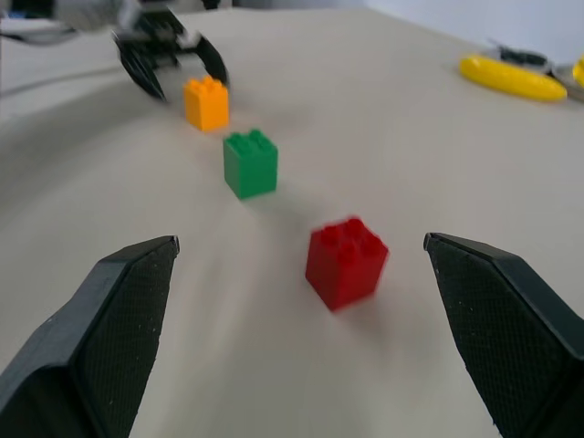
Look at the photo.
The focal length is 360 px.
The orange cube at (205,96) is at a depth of 32.5 cm.
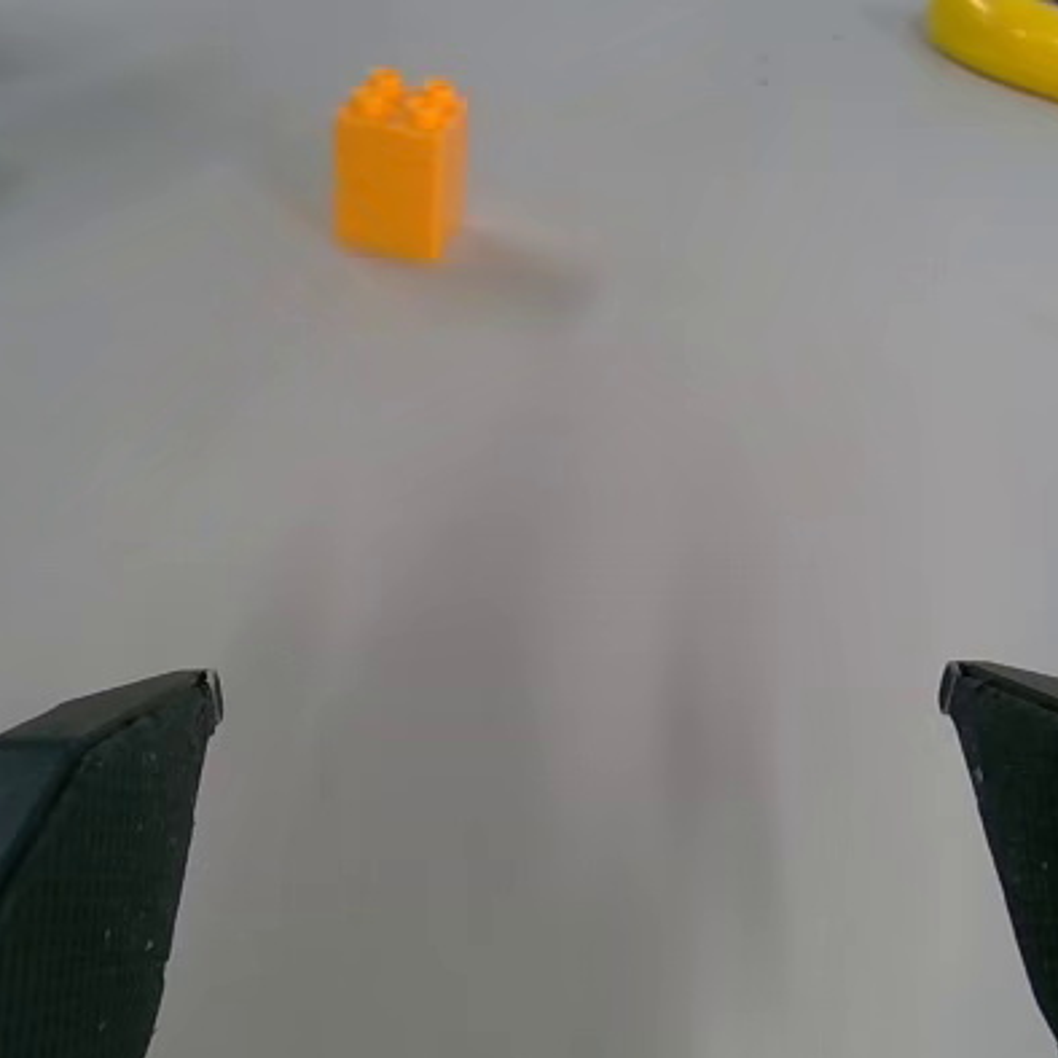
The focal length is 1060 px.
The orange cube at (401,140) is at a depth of 28.2 cm.
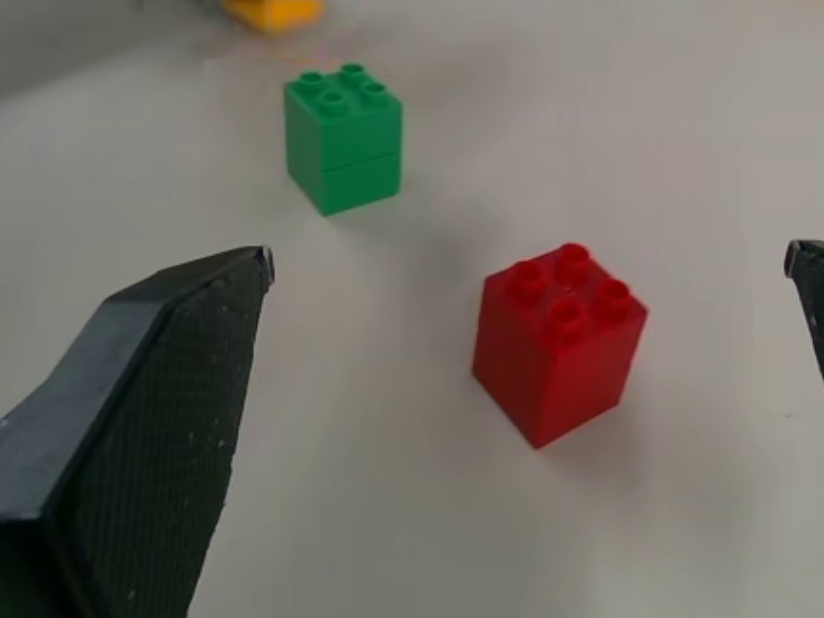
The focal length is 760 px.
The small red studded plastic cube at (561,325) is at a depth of 17.9 cm.
